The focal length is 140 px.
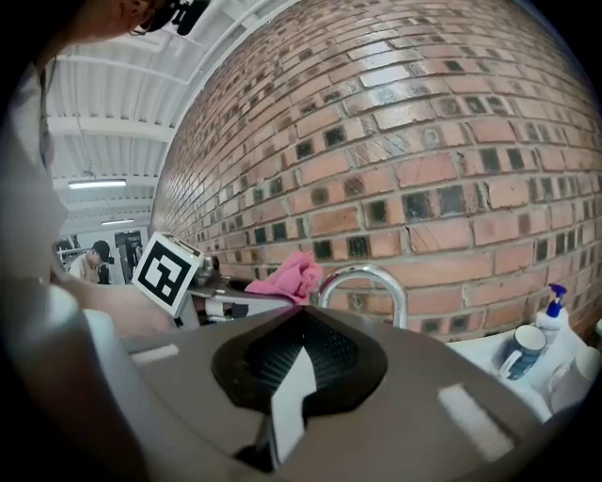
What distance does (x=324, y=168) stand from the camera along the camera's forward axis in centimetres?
28.9

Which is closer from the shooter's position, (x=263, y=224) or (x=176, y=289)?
(x=176, y=289)

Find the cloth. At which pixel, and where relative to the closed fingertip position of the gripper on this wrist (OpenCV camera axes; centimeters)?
(287, 274), offset (-1.2, -0.9, 6.0)

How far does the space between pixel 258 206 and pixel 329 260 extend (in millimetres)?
260

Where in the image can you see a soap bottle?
(553, 312)

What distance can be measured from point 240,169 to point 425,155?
1.676 feet

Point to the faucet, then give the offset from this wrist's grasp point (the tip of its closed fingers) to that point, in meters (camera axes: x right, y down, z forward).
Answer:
[369, 270], offset (0.100, -0.007, 0.082)

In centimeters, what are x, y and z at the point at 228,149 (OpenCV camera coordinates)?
(-29.8, -35.2, 47.1)

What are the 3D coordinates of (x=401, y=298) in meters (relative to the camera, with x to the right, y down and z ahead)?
(0.141, 0.088, 0.173)

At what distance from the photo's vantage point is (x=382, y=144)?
0.730 feet

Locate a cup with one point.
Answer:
(521,349)

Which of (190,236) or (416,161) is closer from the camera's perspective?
(416,161)

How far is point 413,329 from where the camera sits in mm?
225

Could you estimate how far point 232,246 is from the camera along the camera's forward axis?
50.8cm

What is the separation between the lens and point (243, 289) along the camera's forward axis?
0.629 ft

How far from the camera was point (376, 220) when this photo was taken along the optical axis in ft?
0.821

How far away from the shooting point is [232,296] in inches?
5.61

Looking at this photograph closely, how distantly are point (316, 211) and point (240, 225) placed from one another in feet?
0.953

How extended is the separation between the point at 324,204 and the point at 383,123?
0.686 ft

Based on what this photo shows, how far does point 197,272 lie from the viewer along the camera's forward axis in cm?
13.8
